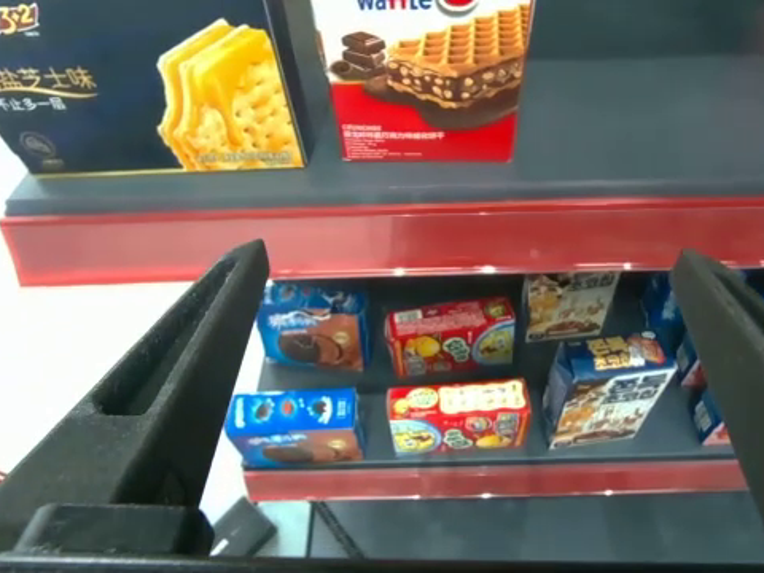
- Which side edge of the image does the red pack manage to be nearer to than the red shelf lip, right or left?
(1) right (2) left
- 2
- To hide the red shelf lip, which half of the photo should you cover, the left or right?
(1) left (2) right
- 2
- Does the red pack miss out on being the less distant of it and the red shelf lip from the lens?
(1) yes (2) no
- 1
